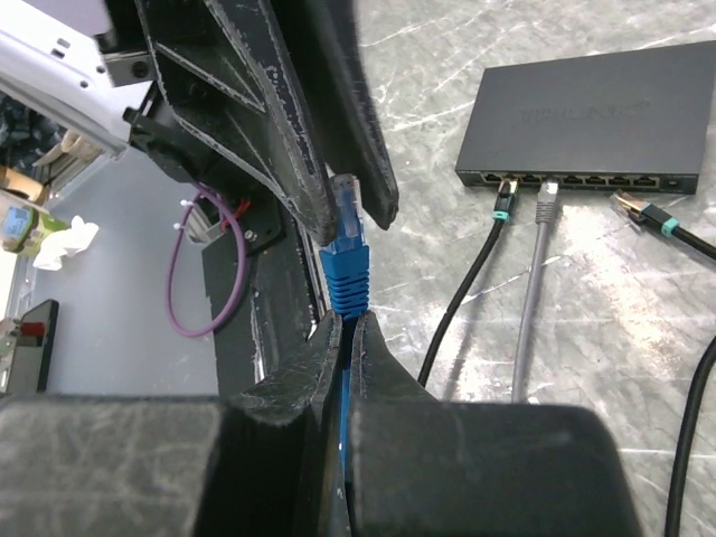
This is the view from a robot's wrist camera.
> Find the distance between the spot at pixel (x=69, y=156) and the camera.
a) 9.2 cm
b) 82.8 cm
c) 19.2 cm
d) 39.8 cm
b) 82.8 cm
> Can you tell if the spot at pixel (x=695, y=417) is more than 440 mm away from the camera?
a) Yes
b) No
b) No
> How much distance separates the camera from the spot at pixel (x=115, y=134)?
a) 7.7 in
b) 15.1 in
b) 15.1 in
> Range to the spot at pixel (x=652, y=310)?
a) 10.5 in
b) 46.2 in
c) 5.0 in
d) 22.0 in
a) 10.5 in
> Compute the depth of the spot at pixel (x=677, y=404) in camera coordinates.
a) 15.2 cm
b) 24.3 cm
b) 24.3 cm
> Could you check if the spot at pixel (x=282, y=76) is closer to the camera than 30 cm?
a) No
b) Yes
b) Yes
